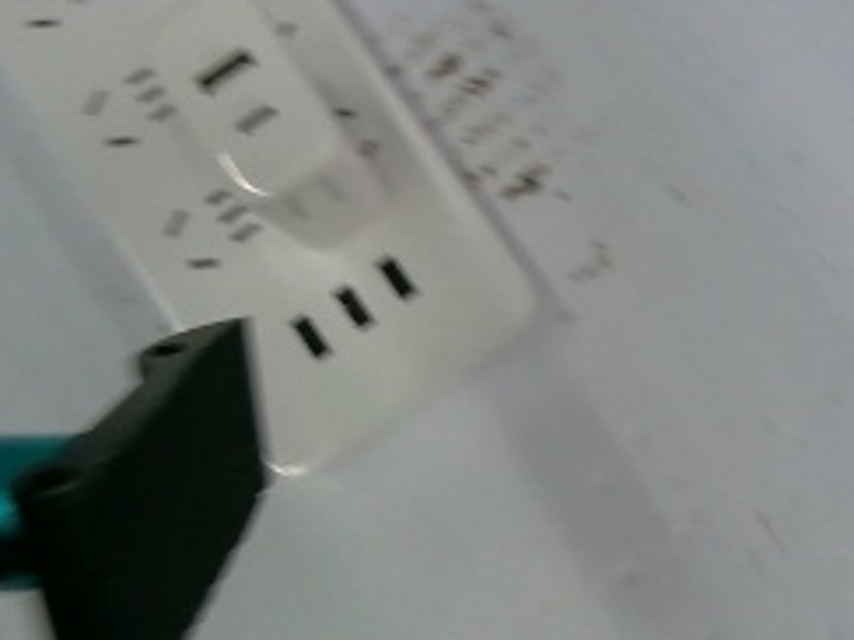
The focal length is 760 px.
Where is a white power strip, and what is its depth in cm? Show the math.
Pixel: (285, 208)
Opposite edges: (104, 218), (359, 39)
Size in pixels = √((359 - 104)² + (218 - 39)²) = 312 px
Physical size ≈ 8.6 cm
Depth = focal length · physical size / size in pixels = 760 · 8.6 / 312 = 20.9 cm
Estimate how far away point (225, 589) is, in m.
0.23
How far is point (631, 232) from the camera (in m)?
0.24
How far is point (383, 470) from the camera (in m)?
0.23
